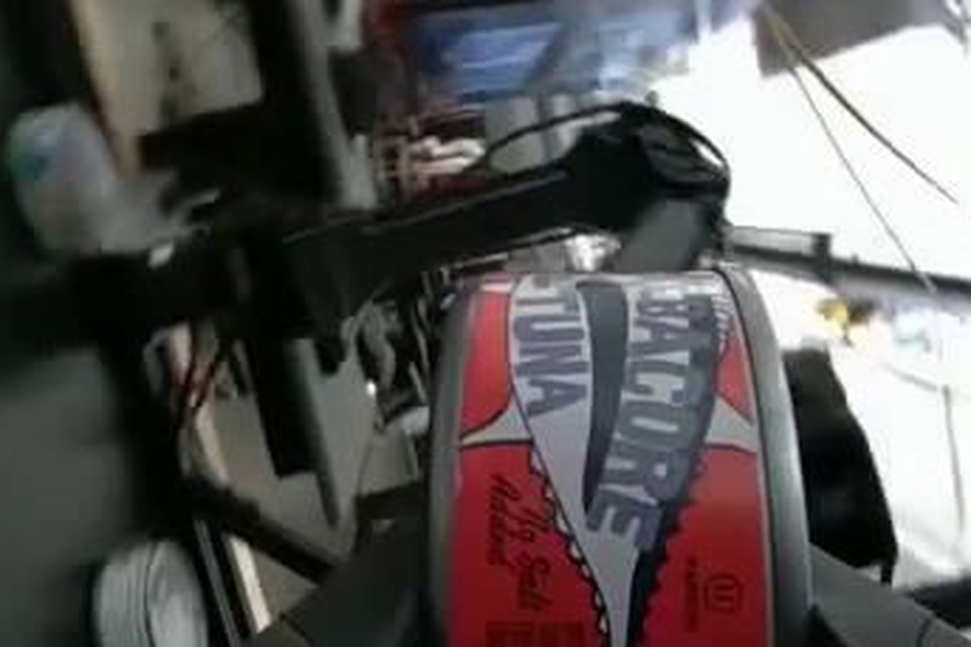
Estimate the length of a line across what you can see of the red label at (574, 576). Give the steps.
True size ≈ 2.7 cm
Edge pixels: (453, 576), (766, 576)
Size in pixels = 766 − 453 = 313 px
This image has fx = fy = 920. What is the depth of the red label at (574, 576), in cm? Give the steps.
Distance from the camera = focal length × true size ÷ size in pixels = 920 × 2.7 ÷ 313 = 7.9 cm
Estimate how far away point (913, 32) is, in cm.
354.8
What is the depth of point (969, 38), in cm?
333.8
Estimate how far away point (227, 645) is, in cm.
66.5
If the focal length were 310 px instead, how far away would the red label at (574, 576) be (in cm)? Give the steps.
Distance from the camera = focal length × true size ÷ size in pixels = 310 × 2.7 ÷ 313 = 2.7 cm
